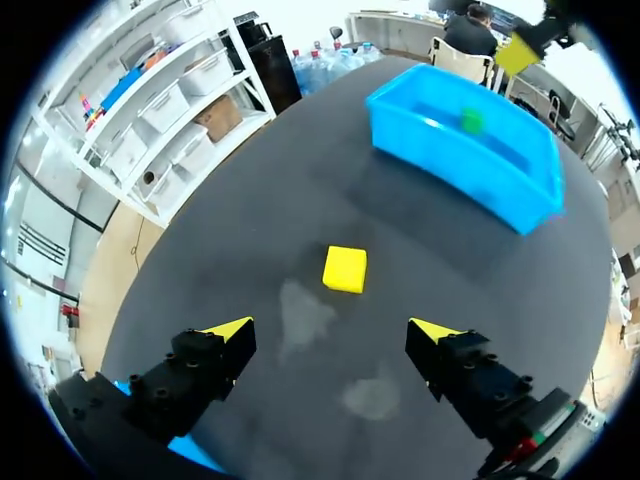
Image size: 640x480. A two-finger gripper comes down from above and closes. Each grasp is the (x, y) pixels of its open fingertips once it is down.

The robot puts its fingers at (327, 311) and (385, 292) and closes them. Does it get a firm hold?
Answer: No

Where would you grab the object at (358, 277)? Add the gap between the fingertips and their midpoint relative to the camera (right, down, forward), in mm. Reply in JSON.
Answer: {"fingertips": [[318, 269], [377, 278]], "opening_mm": 54, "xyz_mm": [16, 26, 185]}

